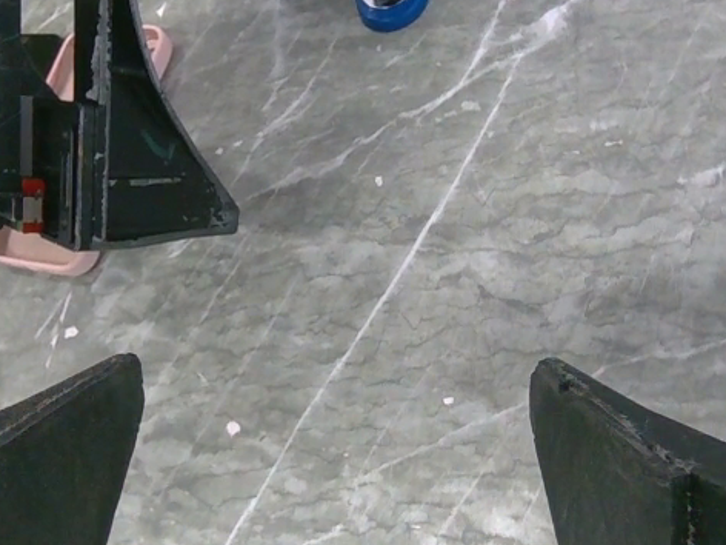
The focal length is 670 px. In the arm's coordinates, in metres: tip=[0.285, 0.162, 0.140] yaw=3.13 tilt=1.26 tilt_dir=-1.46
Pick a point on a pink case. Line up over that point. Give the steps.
Pink case: at (20, 251)
Going straight down, the gripper lands at: (462, 446)
Error right in the picture ≈ -0.241 m
Error up in the picture ≈ 0.116 m
Picture right, in the arm's axes = (cos(yaw), sin(yaw)) = (cos(3.13), sin(3.13)) = (-1.000, 0.012)
Picture up, in the arm's axes = (-sin(yaw), cos(yaw)) = (-0.012, -1.000)
Move = error right · picture right + error up · picture up = -0.241 · (-1.000, 0.012) + 0.116 · (-0.012, -1.000) = (0.240, -0.119) m
Target = tip + move = (0.285, 0.162) + (0.240, -0.119) = (0.525, 0.043) m
Distance to move = √(0.240² + (-0.119)²) = 0.268 m
Lined up before moving (within 0.02 m)? 0.268 ≥ 0.02, so no
